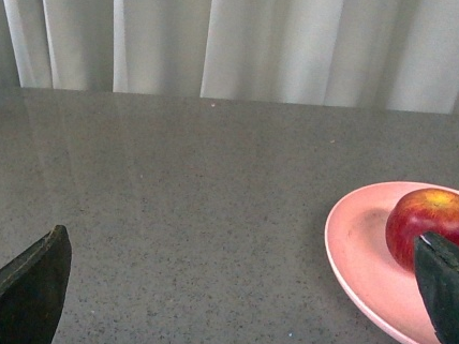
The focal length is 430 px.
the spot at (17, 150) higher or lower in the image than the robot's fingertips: Higher
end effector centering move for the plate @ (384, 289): Right 6.2in; down 9.0in
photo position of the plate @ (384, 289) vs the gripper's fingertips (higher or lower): Lower
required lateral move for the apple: Right
